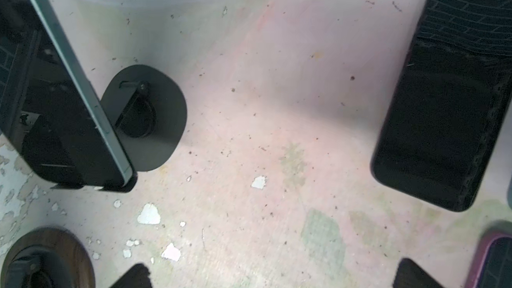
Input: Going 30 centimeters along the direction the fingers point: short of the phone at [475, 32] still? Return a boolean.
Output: false
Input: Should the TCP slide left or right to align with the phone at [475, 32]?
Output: The answer is right.
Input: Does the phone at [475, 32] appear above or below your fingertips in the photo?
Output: In the photo, the phone at [475, 32] is above the fingertips.
